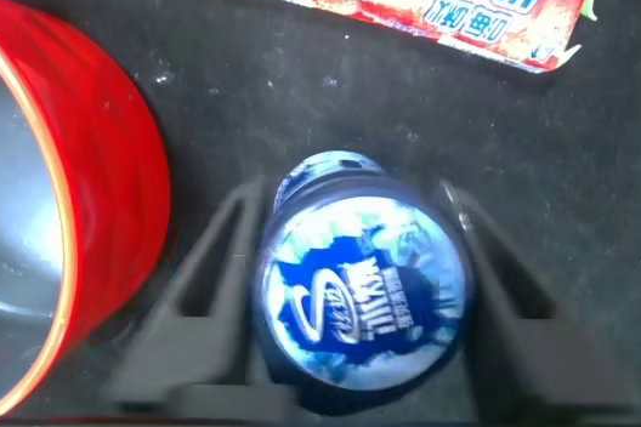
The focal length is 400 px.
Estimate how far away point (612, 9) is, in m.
0.131
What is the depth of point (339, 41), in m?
0.141
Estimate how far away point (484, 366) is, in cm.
8.0
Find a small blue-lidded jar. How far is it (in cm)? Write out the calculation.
Pixel: (364, 283)
Edge pixels: (258, 260), (463, 318)
Apparent size = √((463 - 258)² + (318 - 260)²) = 213 px
Real size ≈ 4.2 cm
Distance = focal length · real size / apparent size = 400 · 4.2 / 213 = 7.9 cm
